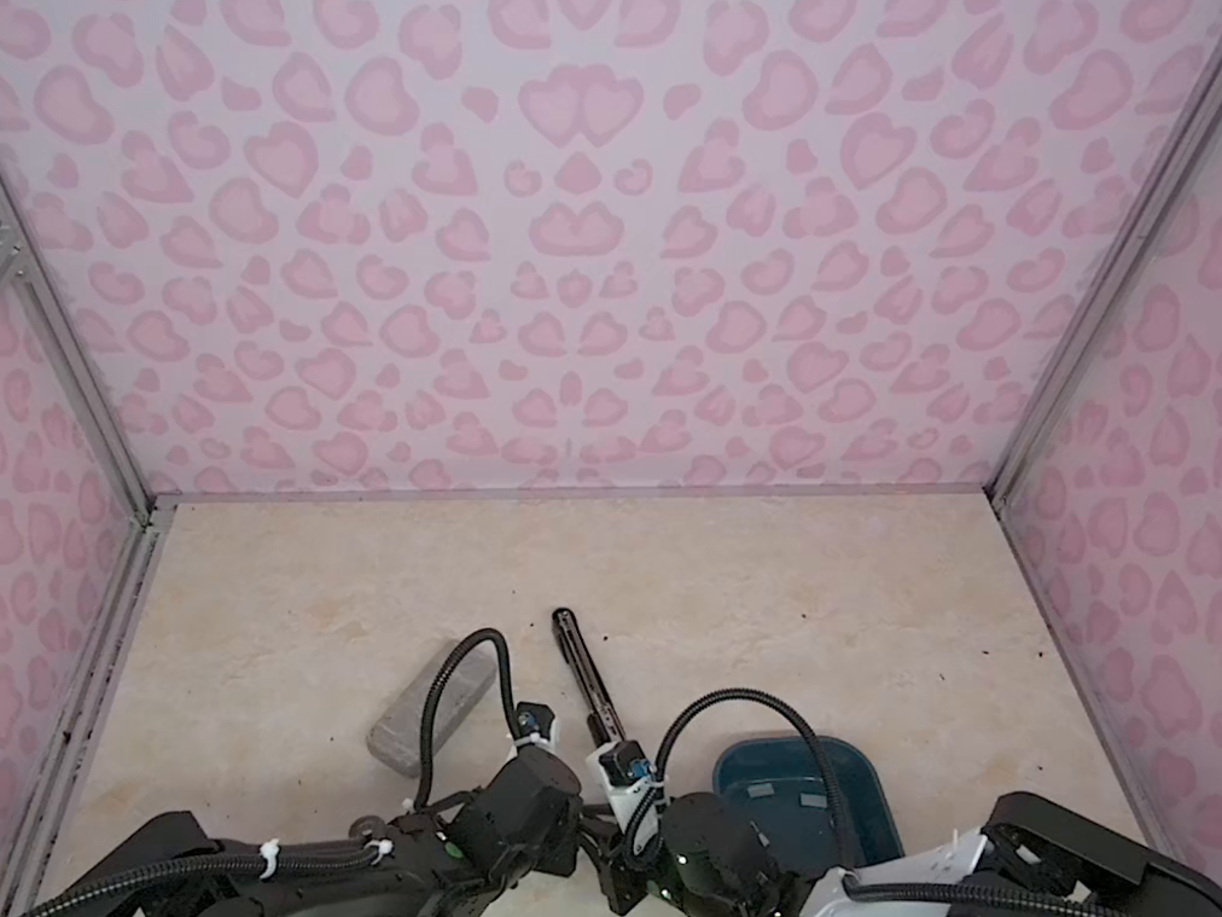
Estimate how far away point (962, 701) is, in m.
1.028
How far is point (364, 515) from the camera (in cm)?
122.9
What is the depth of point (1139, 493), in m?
1.013
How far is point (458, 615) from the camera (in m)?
1.120
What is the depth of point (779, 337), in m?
1.092
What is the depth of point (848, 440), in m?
1.213
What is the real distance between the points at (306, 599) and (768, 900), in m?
0.670
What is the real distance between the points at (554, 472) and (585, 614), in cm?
23.5
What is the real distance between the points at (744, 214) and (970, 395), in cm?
41.3
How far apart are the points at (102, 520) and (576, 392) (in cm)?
64.7
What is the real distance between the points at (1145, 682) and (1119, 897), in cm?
64.1
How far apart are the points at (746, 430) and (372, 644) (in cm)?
56.1
